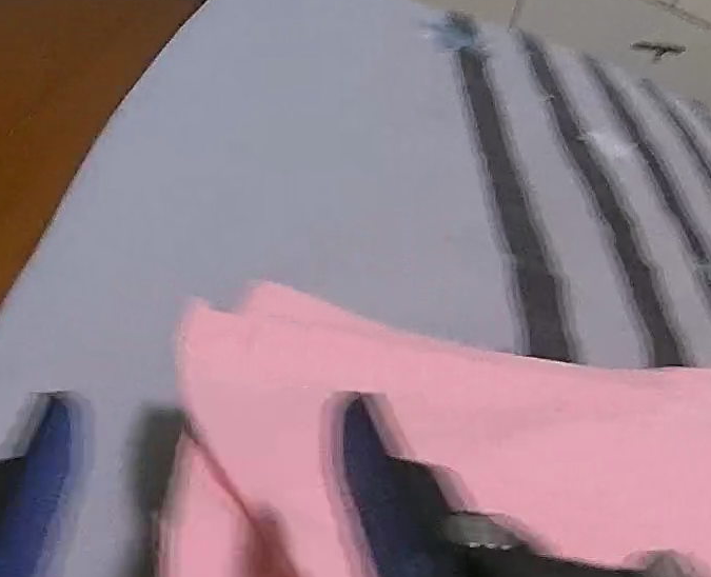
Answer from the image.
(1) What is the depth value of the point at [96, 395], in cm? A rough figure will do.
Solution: 27 centimetres
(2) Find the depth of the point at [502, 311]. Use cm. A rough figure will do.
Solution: 39 centimetres
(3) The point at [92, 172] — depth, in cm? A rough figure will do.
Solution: 38 centimetres
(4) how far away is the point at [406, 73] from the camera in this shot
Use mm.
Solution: 616 millimetres
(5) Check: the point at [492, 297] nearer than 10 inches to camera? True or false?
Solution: false
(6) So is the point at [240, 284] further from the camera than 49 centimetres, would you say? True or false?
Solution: false
